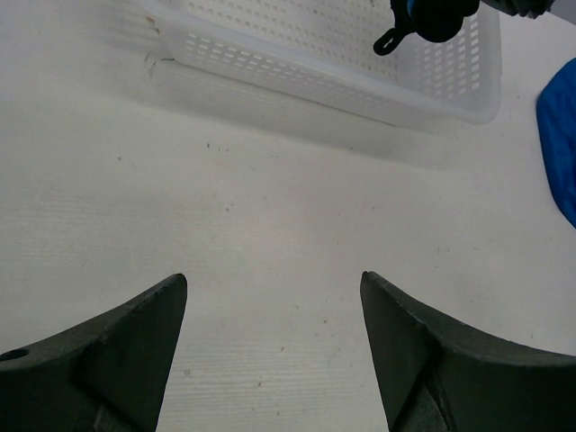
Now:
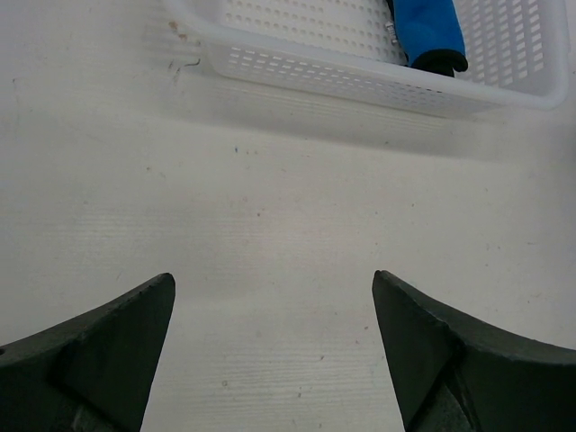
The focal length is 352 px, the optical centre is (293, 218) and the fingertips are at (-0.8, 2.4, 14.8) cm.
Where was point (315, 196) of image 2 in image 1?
[282, 194]
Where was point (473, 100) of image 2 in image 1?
[421, 111]
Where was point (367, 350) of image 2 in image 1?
[325, 342]
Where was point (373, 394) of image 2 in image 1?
[329, 384]
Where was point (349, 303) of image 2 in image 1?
[310, 298]
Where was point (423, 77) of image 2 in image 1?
[381, 86]
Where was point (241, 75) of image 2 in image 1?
[211, 67]
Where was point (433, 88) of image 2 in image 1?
[387, 97]
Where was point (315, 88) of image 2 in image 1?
[281, 87]
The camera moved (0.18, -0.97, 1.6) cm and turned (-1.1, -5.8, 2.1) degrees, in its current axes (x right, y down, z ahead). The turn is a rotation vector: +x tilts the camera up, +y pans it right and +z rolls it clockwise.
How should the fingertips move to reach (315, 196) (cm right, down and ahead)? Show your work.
Match in image 1: (282, 194)
Lens distortion: small
With the camera's turn undone = (282, 194) rotated by (1.1, 5.8, -2.1) degrees = (317, 187)
Shift in y = 187 − 196 = -9 px, too small to triangulate
Depth ≈ 33.4 cm
Right of the camera = (x − centre x) × depth ÷ focal length = (315 − 293) × 33.4 ÷ 352 = 2.1 cm
Down from the camera = (y − centre y) × depth ÷ focal length = (196 − 218) × 33.4 ÷ 352 = -2.1 cm
Offset = (right, down, depth) − fingertips = (2.1, -2.1, 33.4) − (-0.8, 2.4, 14.8) = (2.9, -4.5, 18.6) cm
Is that point where the fingertips would close? no
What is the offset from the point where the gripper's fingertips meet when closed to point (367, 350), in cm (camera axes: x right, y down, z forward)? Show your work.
Match in image 1: (325, 342)
Lens distortion: small
With the camera's turn undone = (325, 342) rotated by (1.1, 5.8, -2.1) degrees = (366, 334)
Shift in y = 334 − 350 = -16 px
Pixels from centre = 334 − 218 = 116 px
Depth = (focal length × move down − pixels from centre × move ahead) ÷ shift = (352 × (-0.97) − 116 × 1.6) ÷ (-16) = (-341.44 − 185.6) ÷ (-16) = -527.04 ÷ (-16) = 32.9 cm
Right of the camera = (x − centre x) × depth ÷ focal length = (367 − 293) × 32.9 ÷ 352 = 6.9 cm
Down from the camera = (y − centre y) × depth ÷ focal length = (350 − 218) × 32.9 ÷ 352 = 12.3 cm
Offset = (right, down, depth) − fingertips = (6.9, 12.3, 32.9) − (-0.8, 2.4, 14.8) = (7.7, 9.9, 18.1) cm
Is that point where the fingertips would close? no
